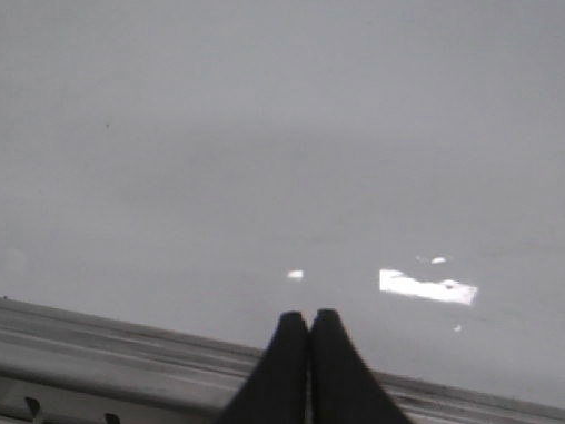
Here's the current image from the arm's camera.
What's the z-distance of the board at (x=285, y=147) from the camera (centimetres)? 15.8 centimetres
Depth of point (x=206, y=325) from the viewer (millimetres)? 160 millimetres
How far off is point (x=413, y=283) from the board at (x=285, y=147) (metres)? 0.054 metres
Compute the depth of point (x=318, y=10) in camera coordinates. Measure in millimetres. 157 millimetres
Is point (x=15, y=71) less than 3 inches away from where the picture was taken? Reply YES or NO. NO
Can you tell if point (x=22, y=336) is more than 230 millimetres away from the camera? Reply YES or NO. NO
